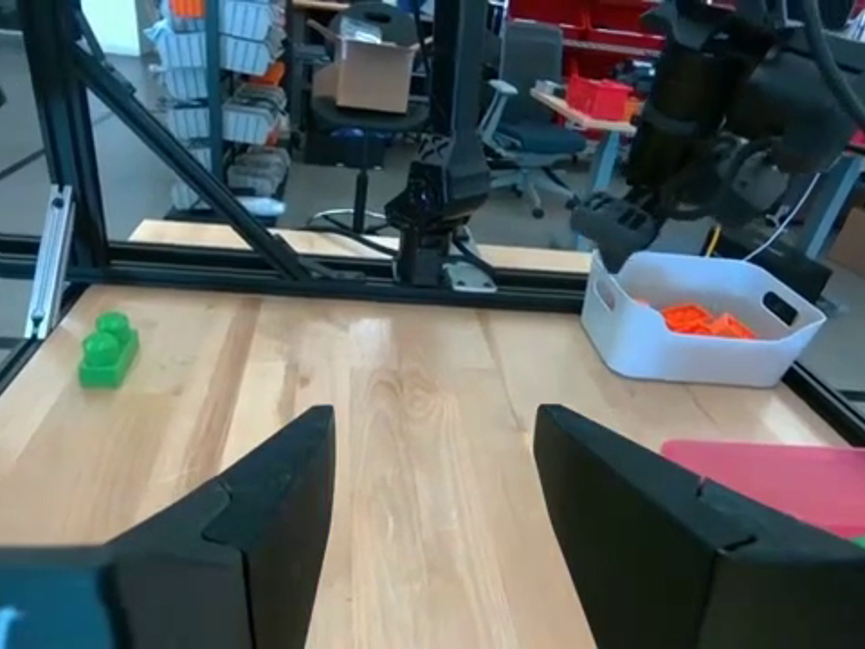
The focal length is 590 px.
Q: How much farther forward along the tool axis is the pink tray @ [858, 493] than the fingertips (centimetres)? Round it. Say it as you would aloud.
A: twenty-four centimetres
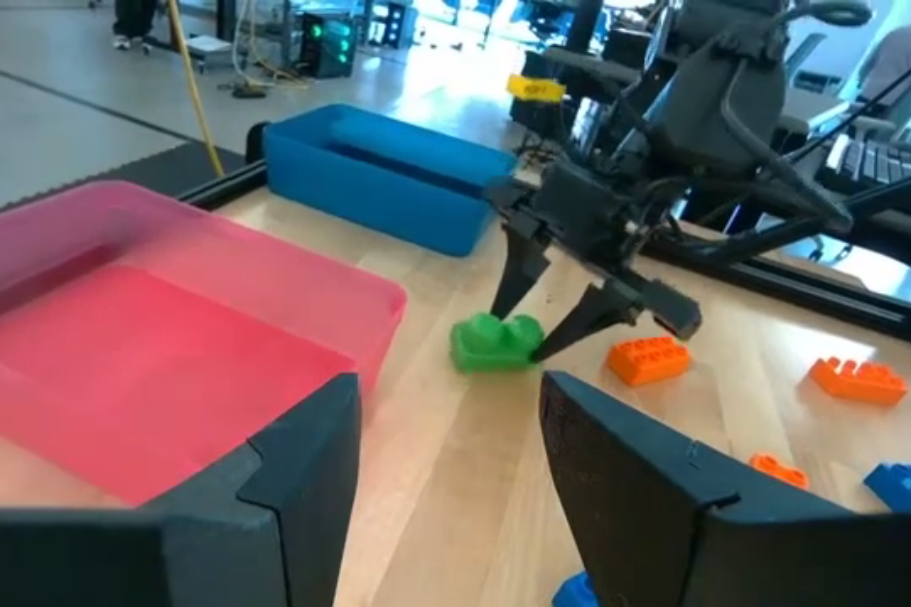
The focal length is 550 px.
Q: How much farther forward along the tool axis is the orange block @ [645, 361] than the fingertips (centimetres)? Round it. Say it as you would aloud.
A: twenty-nine centimetres
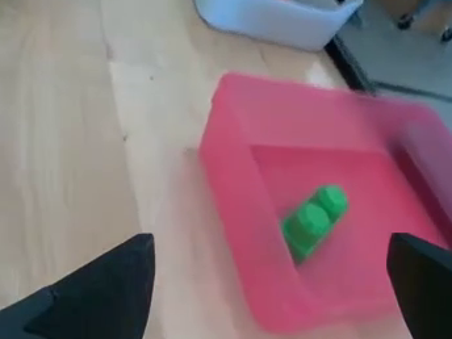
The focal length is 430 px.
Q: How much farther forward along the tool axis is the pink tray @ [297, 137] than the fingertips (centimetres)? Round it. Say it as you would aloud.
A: twenty-eight centimetres
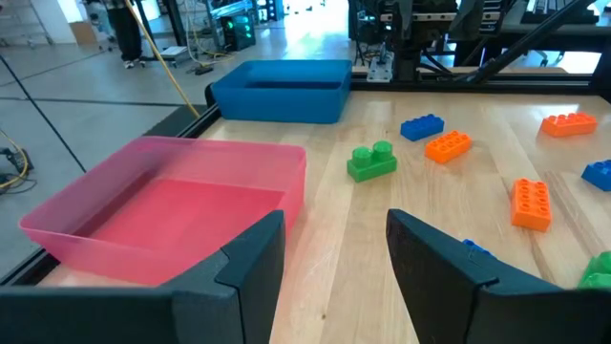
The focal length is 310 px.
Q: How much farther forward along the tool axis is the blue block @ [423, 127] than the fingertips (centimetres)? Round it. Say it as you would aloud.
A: forty centimetres
